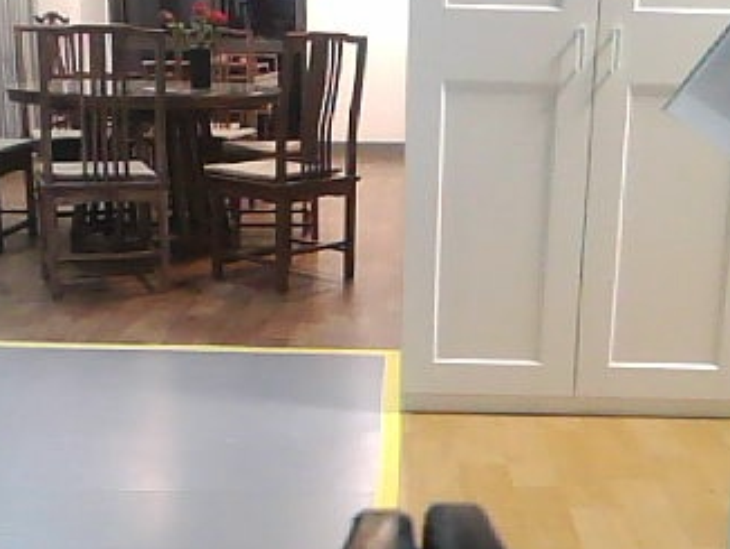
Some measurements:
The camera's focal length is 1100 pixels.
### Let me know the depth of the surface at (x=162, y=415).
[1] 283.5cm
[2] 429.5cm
1

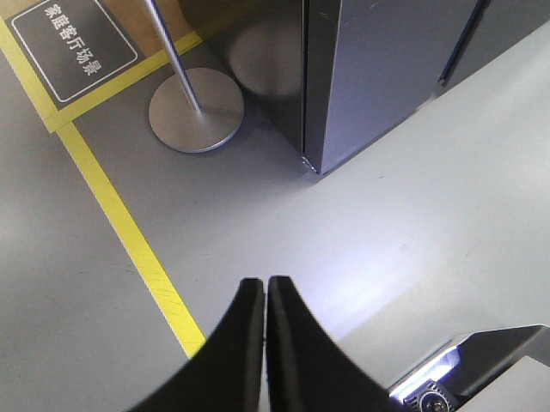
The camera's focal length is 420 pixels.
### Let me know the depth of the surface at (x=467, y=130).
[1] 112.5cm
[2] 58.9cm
1

